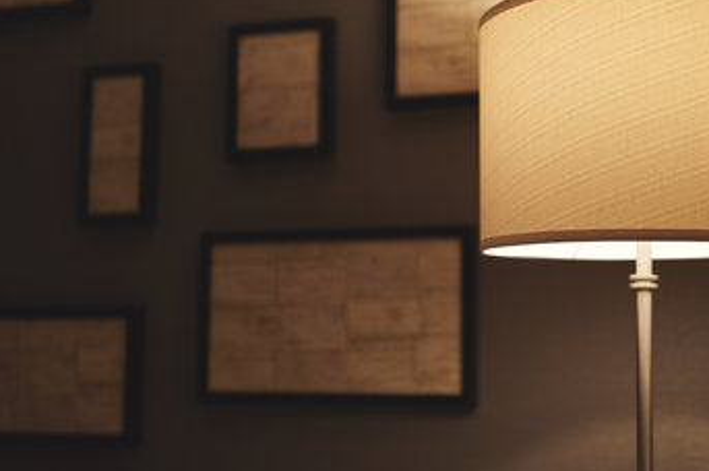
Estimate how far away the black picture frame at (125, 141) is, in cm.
180.5
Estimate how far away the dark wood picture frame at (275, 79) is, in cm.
172.5
